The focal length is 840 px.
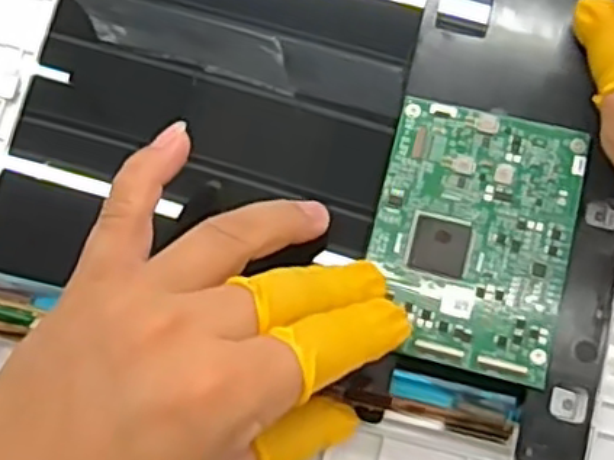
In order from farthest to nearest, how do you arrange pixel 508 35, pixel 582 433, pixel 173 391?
pixel 508 35 → pixel 582 433 → pixel 173 391

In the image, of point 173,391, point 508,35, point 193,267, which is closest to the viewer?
point 173,391

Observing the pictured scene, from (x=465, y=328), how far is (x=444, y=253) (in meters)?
0.028

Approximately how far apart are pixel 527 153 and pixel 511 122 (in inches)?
0.51

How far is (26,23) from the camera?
34.3cm

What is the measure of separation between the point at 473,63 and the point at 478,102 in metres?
0.016

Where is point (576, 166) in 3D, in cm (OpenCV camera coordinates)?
(9.9, -2.4, 31.0)

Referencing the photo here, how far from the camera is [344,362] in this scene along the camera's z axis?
258 millimetres

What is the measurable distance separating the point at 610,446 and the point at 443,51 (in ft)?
0.517

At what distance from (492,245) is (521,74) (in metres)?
0.069

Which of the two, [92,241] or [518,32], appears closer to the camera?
[92,241]

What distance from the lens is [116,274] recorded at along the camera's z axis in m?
0.265

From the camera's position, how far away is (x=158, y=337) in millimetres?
238

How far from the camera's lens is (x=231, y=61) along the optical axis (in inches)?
41.35

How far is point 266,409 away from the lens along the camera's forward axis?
0.242 metres

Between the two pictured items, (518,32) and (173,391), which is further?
(518,32)

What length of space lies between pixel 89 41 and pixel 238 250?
2.768 feet

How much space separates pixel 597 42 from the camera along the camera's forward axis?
30.1 cm

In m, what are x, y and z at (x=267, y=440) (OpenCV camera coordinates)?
(-0.012, 0.066, 0.270)

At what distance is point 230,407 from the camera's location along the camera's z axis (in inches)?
9.26

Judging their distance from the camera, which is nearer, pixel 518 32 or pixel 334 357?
pixel 334 357

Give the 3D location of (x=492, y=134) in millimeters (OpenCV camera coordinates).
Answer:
(69, -36, 313)

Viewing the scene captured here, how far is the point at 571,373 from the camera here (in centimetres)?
29.7
